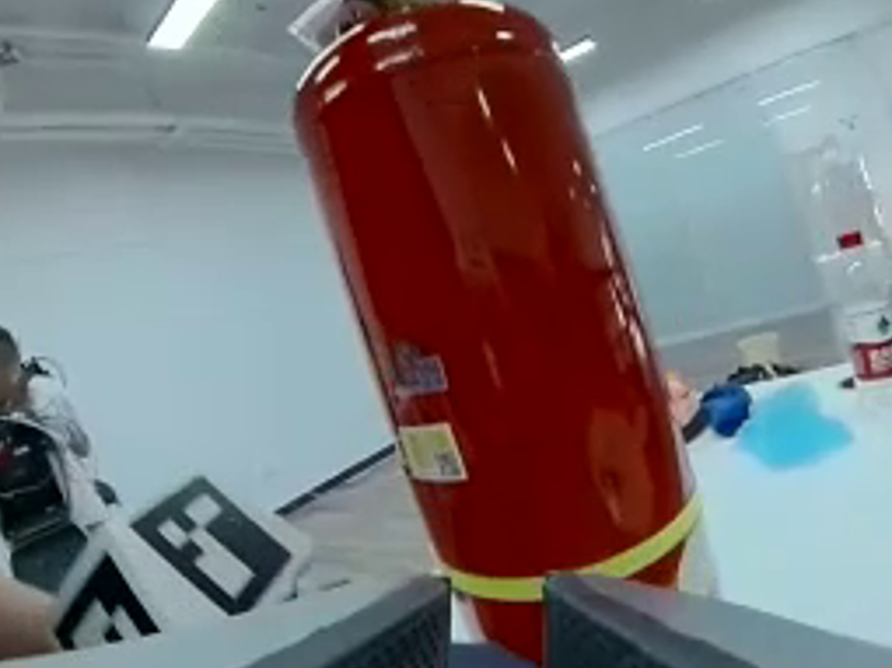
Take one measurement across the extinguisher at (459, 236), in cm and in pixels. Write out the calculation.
Physical size ≈ 10.5 cm
Edge pixels: (345, 274), (601, 189)
Size in pixels = √((601 − 345)² + (274 − 189)²) = 270 px
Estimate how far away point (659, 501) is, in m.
0.19
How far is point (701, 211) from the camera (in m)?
4.64
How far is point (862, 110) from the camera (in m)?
3.77
